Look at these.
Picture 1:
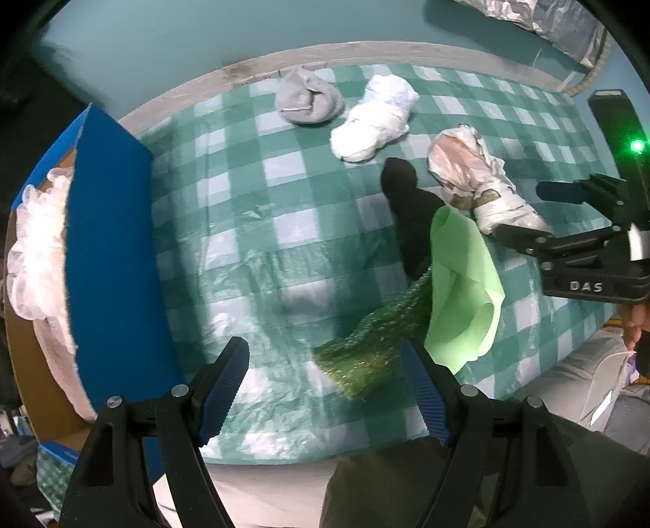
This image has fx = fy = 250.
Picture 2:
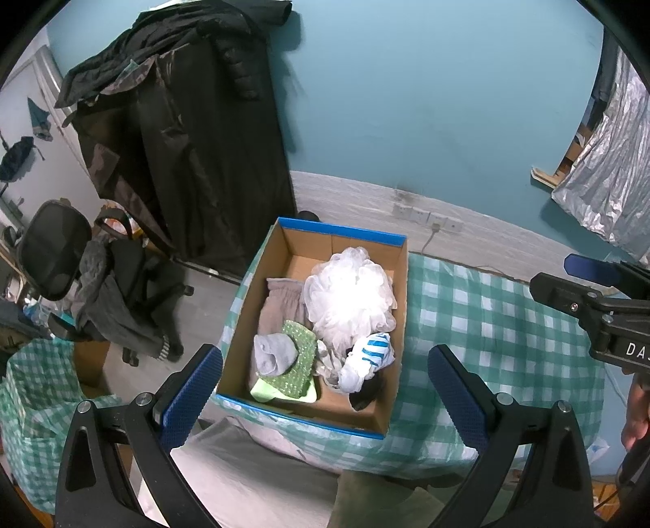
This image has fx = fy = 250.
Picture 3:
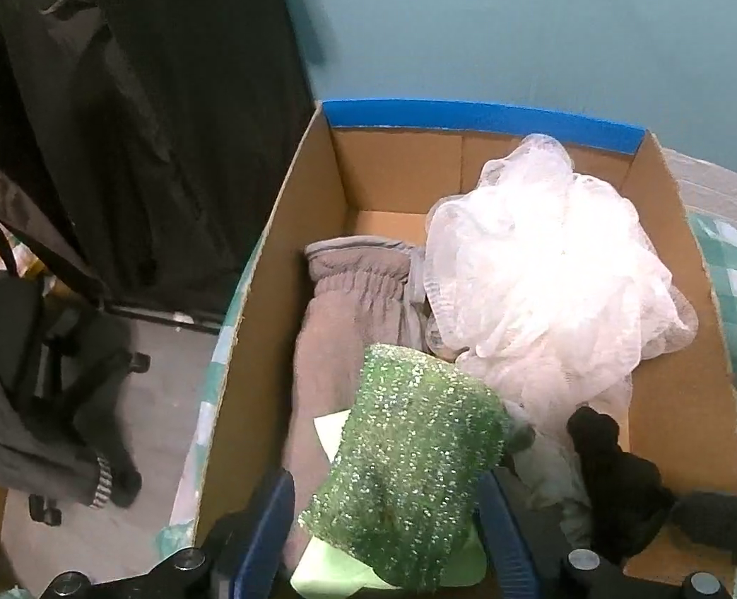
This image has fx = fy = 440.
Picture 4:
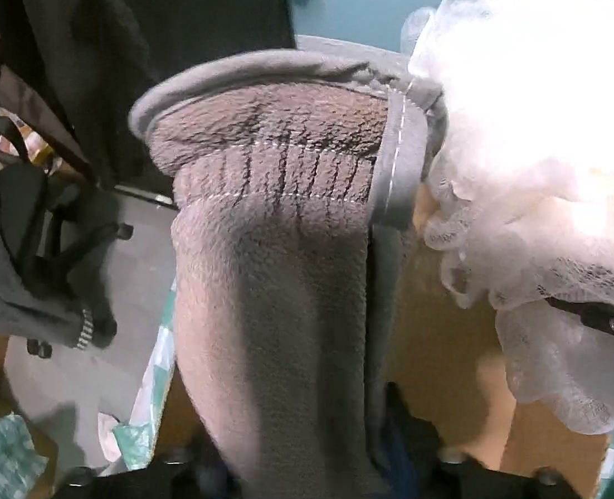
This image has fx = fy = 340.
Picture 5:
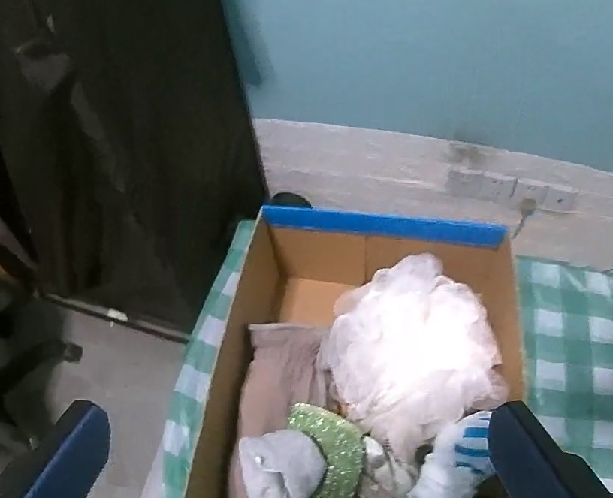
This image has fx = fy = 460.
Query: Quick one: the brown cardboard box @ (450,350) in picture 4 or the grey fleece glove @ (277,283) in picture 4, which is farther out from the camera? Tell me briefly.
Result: The brown cardboard box.
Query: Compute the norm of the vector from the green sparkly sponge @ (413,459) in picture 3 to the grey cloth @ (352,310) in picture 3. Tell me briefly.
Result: ~8.9 cm
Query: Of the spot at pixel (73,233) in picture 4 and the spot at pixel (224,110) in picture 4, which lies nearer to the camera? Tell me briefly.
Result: The spot at pixel (224,110) in picture 4 is closest.
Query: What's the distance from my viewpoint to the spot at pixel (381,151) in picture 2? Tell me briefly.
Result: Its depth is about 86.1 cm.
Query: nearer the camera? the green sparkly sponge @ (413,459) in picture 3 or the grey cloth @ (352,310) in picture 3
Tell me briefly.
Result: The closer one is the green sparkly sponge.
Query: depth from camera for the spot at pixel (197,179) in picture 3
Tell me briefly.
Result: Estimated at 61.8 cm.
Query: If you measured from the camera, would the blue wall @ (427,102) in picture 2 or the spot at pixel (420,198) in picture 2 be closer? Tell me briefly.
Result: Closer: the blue wall @ (427,102) in picture 2
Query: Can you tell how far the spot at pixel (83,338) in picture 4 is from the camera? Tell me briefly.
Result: Close to 83.3 cm.
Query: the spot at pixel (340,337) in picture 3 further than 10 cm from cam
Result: Yes
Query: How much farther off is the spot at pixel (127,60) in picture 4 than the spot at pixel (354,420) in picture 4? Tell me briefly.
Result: It's 33.6 cm deeper.
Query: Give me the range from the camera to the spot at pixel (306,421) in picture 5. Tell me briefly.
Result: Maybe 33.6 cm.
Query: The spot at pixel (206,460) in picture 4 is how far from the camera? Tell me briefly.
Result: Looks like 7.4 cm.
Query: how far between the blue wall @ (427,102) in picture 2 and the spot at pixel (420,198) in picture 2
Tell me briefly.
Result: Best guess: 44.7 cm.
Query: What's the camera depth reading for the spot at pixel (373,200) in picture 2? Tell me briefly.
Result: That's 109.6 cm.
